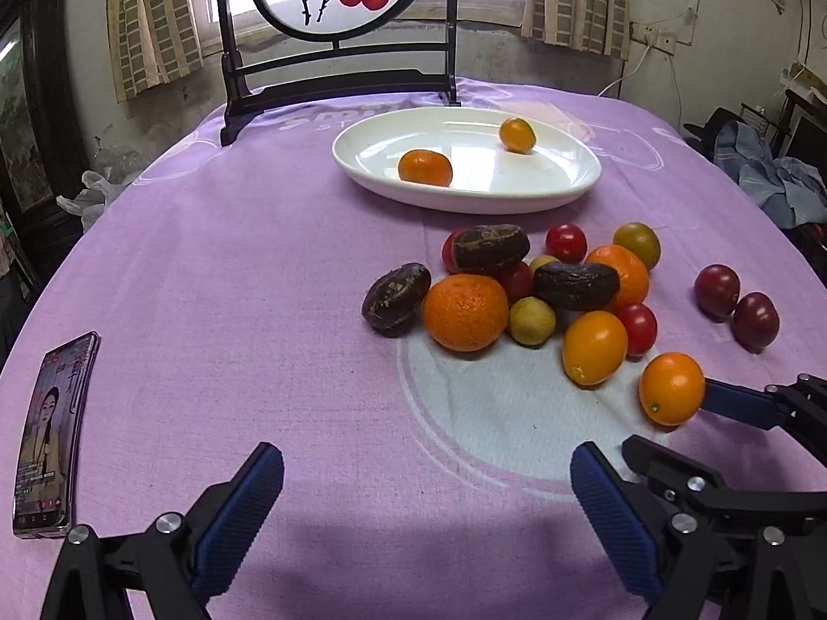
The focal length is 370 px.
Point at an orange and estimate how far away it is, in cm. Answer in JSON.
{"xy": [466, 308], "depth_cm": 17.6}
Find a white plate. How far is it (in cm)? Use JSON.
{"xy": [496, 181], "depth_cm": 30.7}
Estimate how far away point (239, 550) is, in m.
0.07
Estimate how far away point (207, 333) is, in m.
0.20
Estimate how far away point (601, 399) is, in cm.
17.6
